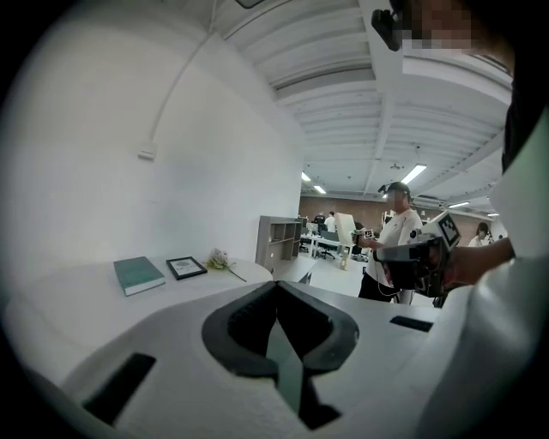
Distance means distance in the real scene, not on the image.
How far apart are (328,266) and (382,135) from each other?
327.7 centimetres

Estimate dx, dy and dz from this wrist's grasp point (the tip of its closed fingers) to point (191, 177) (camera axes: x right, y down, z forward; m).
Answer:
(-0.550, -0.316, 0.599)

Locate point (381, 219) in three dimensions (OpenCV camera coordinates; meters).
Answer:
(3.987, 0.023, 4.186)

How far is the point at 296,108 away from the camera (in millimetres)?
1547

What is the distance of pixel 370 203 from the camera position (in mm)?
4299

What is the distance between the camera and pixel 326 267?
3.31 meters

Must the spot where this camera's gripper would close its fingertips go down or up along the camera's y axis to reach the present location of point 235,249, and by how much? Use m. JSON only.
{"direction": "down", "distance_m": 0.226}

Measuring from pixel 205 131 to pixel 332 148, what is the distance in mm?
2690

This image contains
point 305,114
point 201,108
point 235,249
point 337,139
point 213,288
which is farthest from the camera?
point 337,139

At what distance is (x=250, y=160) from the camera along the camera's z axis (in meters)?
1.11

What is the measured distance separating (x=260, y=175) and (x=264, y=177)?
0.07m

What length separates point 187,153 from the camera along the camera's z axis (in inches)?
25.85

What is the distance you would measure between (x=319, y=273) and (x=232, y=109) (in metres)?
3.30

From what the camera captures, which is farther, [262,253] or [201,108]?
[262,253]

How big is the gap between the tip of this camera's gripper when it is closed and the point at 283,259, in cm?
183.2

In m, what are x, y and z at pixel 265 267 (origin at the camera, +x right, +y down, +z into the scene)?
(-0.141, 0.573, 1.458)

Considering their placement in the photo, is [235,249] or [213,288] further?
[235,249]

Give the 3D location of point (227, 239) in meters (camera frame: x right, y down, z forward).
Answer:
(-0.409, 0.175, 1.014)

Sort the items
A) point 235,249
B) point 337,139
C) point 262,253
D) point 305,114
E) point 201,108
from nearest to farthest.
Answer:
point 201,108
point 235,249
point 262,253
point 305,114
point 337,139

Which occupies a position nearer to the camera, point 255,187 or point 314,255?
point 255,187

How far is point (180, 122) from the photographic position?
0.57 metres

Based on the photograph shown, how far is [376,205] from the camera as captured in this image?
166.74 inches

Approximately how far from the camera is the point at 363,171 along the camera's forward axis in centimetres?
327.6

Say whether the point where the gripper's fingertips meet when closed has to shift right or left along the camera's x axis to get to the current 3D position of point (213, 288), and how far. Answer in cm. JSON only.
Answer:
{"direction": "left", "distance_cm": 27.3}

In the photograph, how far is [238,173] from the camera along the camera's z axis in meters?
1.02

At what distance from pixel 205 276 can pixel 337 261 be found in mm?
4235

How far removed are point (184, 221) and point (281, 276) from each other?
3.480 ft
